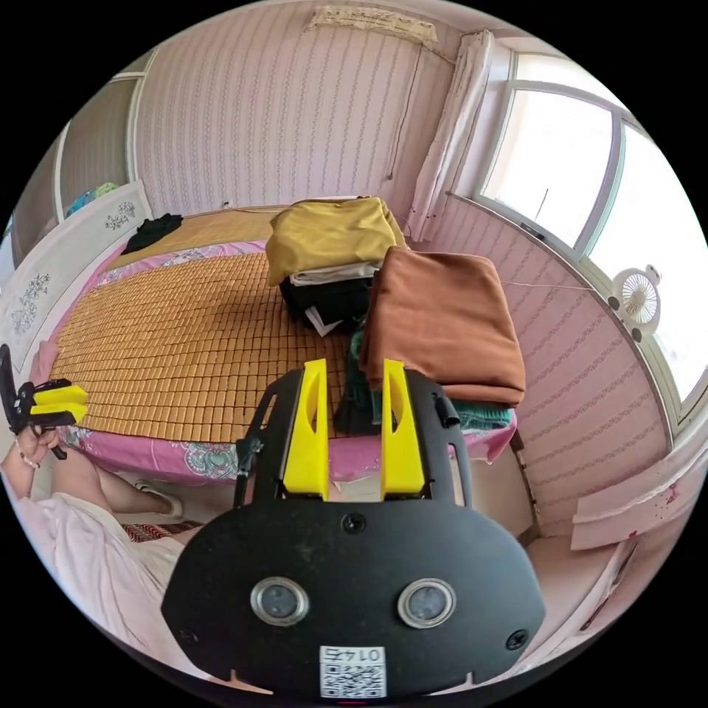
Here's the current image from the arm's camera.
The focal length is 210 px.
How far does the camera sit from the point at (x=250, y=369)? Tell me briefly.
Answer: From the lens, the point at (x=250, y=369) is about 48.9 cm away.
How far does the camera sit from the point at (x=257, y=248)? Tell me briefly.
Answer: From the lens, the point at (x=257, y=248) is about 90.5 cm away.
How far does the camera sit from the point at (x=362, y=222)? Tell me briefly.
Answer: From the lens, the point at (x=362, y=222) is about 45.6 cm away.
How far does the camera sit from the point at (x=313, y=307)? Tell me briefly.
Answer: From the lens, the point at (x=313, y=307) is about 58.2 cm away.
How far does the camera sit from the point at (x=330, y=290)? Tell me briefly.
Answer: From the lens, the point at (x=330, y=290) is about 51.7 cm away.
